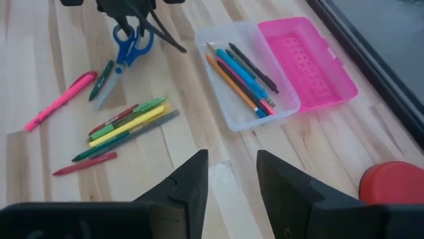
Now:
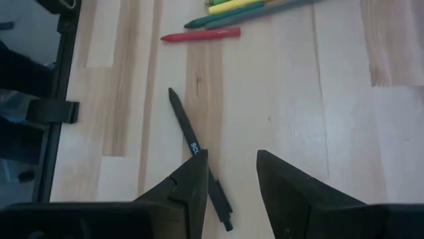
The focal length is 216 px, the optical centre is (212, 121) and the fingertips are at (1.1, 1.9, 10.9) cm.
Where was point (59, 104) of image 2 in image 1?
out of view
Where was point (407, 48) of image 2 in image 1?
[216, 139]
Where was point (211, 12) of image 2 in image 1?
[91, 146]
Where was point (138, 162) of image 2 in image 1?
out of view
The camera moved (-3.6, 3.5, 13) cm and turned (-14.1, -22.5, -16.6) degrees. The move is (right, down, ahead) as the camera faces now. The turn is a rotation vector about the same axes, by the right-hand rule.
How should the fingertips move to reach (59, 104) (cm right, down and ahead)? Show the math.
In image 1: out of view, so can't triangulate
Depth ≈ 23.4 cm
Right of the camera = (x - centre x) * depth / focal length = (59 - 212) * 23.4 / 216 = -16.6 cm
Down from the camera = (y - centre y) * depth / focal length = (104 - 121) * 23.4 / 216 = -1.8 cm
Offset = (right, down, depth) - fingertips = (-16.6, -1.8, 23.4) - (1.1, 1.9, 10.9) = (-17.7, -3.7, 12.5) cm
Between the fingers? no
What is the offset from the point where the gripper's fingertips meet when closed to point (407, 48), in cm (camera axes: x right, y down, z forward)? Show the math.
In image 1: (216, 139)
Lens distortion: small
Without the rotation = (216, 139) rotated by (14.1, 22.5, 16.6) degrees = (308, 99)
Shift in x = 308 - 407 = -99 px
Pixels from centre = 308 - 212 = 96 px
Depth = (focal length * move right - pixels from centre * move ahead) / shift = (216 * (-3.6) - 96 * 13) / (-99) = (-777.6 - 1248) / (-99) = -2025.6 / (-99) = 20.5 cm
Right of the camera ≈ 18.8 cm
Down from the camera ≈ -7.0 cm
Offset = (right, down, depth) - fingertips = (18.8, -7.0, 20.5) - (1.1, 1.9, 10.9) = (17.7, -8.9, 9.6) cm
Between the fingers? no
